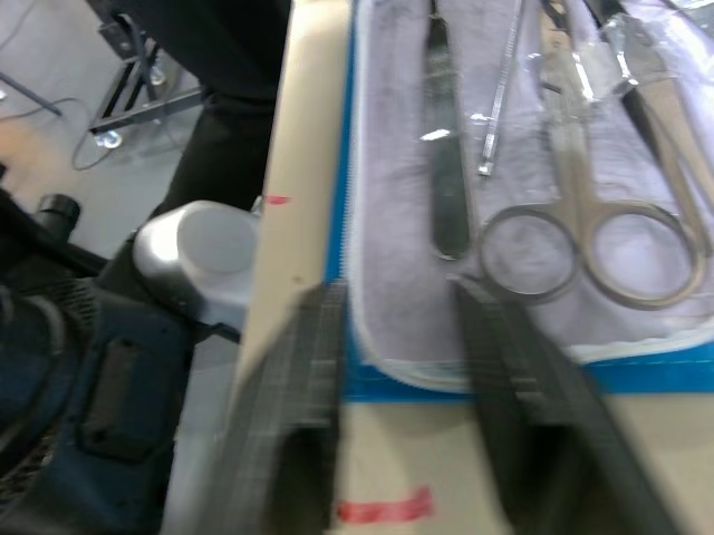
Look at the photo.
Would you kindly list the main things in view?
Metal tools, a clear-fronted pouch with blue edging, a pale table, gripper fingers, robot parts
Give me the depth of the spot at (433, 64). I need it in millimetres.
Maybe 155 mm.
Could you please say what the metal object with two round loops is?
It appears to be a pair of scissors or a similar tool with finger loops.
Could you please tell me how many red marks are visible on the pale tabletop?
There are two red marks on the tabletop.
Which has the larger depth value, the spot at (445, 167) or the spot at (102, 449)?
The spot at (102, 449), it's more distant.
